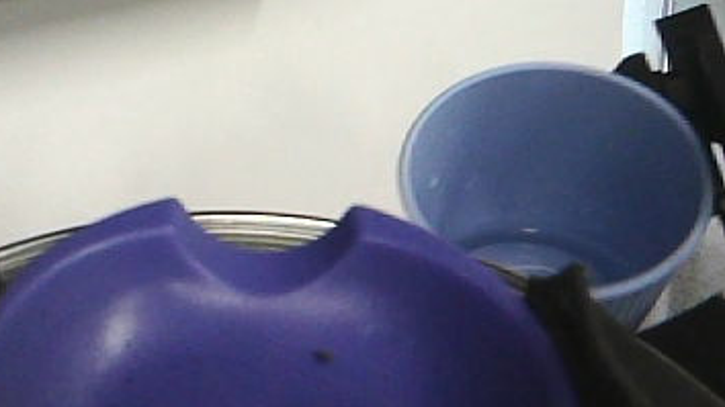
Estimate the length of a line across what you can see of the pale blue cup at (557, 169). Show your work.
Real size ≈ 9.0 cm
Edges: (425, 109), (704, 237)
Apparent size = √((704 − 425)² + (237 − 109)²) = 307 px
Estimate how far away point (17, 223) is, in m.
0.503
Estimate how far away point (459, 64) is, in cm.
71.8
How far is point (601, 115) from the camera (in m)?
0.325
